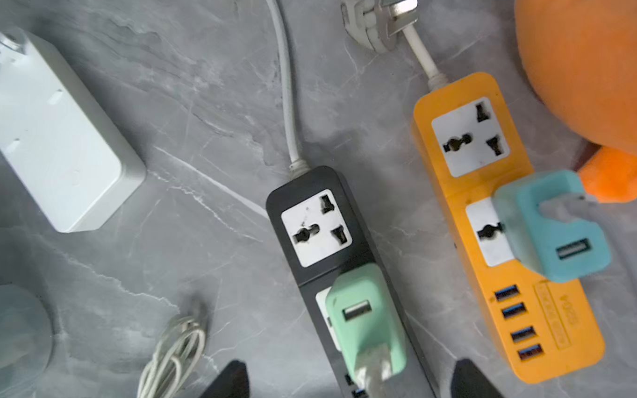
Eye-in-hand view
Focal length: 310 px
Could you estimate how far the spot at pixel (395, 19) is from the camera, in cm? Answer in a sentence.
The camera sees the spot at pixel (395, 19) at a depth of 19.6 cm.
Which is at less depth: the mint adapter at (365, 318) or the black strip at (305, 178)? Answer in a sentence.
Measured from the camera, the closer of the mint adapter at (365, 318) and the black strip at (305, 178) is the mint adapter.
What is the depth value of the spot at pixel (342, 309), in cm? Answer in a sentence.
The distance from the camera to the spot at pixel (342, 309) is 13.8 cm.
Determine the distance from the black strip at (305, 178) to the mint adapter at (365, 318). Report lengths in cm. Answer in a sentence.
Between the black strip at (305, 178) and the mint adapter at (365, 318), the distance is 8.8 cm.
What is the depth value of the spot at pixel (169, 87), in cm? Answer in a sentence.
The spot at pixel (169, 87) is at a depth of 24.9 cm.
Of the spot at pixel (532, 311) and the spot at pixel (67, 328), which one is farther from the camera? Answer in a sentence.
Looking at the spot at pixel (67, 328) and the spot at pixel (532, 311), the one further back is the spot at pixel (67, 328).
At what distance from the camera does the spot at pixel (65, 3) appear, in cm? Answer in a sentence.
The spot at pixel (65, 3) is at a depth of 27.3 cm.
